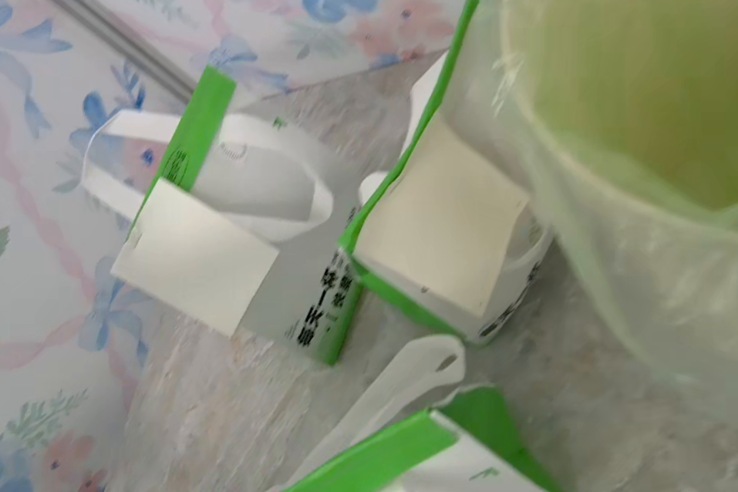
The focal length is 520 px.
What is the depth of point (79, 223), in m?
0.813
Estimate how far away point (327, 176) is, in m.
0.492
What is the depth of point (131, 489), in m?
0.758
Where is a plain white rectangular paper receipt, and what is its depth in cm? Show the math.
Location: (189, 257)
Endpoints: (134, 225), (257, 290)
Size in the image = sqrt((257 - 134)^2 + (290 - 225)^2) = 139 px
Actual size: about 12.4 cm
Distance from the camera = focal length * actual size / size in the image = 520 * 12.4 / 139 = 46.4 cm
